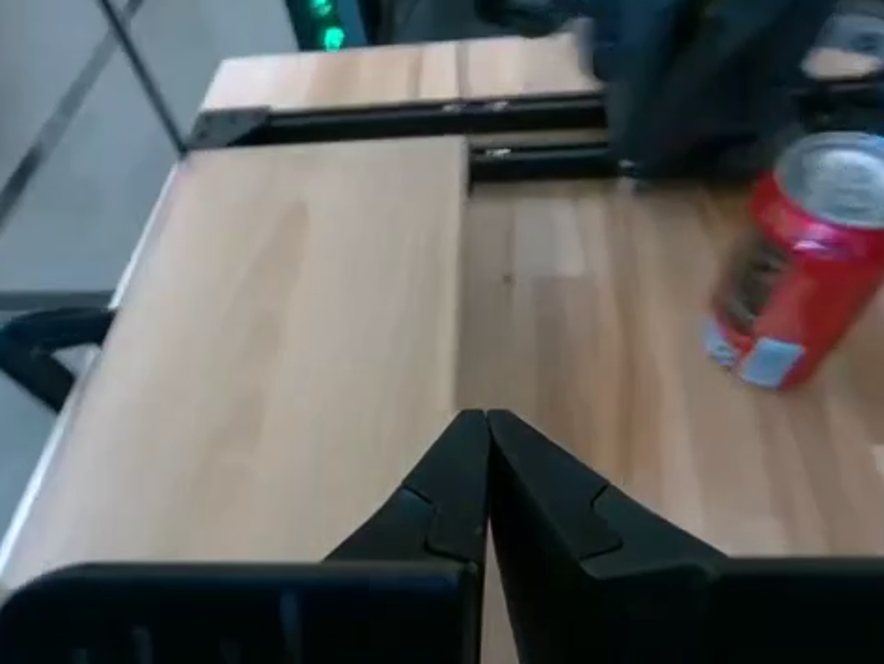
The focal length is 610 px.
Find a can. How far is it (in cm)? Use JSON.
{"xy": [845, 194], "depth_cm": 23.2}
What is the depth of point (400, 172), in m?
0.389
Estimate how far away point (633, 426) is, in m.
0.319
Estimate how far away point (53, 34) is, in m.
2.528
